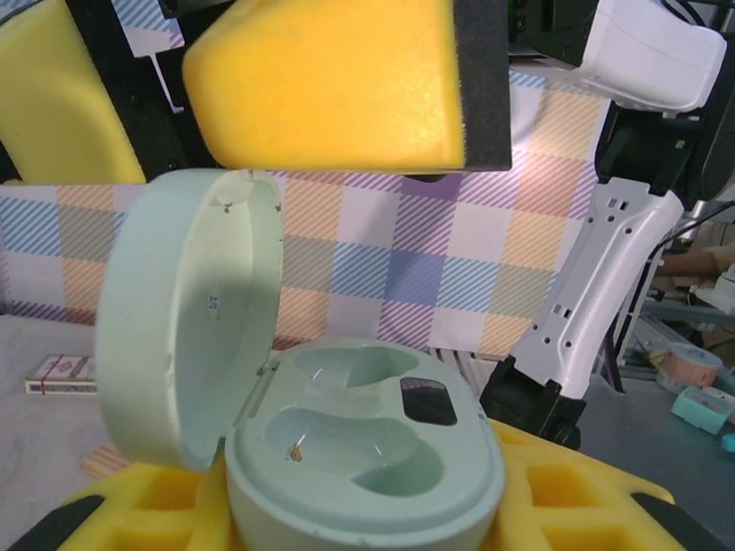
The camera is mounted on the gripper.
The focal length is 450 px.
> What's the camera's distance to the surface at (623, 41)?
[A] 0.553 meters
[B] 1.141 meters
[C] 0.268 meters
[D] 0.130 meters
[C]
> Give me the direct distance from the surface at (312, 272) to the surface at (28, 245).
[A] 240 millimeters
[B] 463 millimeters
[B]
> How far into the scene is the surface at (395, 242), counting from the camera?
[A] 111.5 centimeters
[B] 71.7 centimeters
[B]
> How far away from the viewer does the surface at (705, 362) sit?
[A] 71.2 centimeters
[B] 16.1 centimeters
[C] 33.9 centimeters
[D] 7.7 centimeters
[A]
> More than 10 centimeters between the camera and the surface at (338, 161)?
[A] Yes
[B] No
[B]
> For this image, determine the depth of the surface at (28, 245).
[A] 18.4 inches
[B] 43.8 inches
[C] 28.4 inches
[C]
